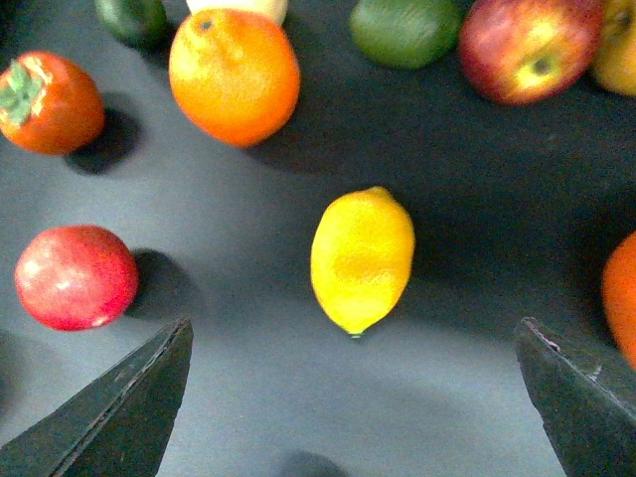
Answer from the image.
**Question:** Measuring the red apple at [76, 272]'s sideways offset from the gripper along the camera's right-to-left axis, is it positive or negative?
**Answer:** positive

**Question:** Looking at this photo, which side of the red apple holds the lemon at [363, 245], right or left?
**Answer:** right

